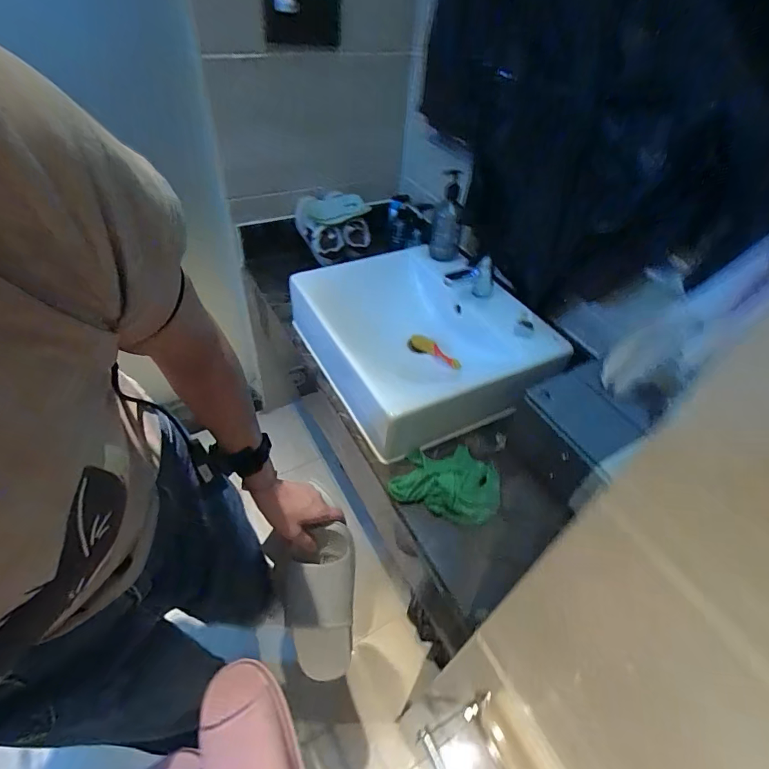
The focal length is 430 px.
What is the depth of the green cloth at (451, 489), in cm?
74.8
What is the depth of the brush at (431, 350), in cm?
91.6
